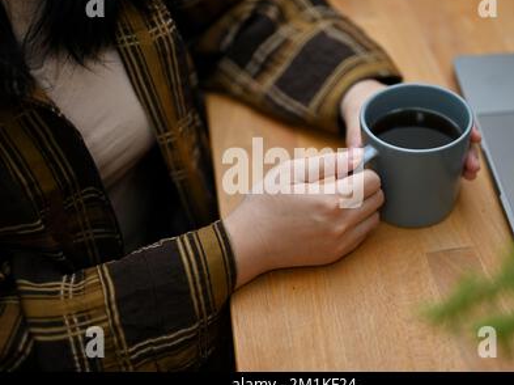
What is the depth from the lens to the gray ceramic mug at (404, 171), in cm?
62.3
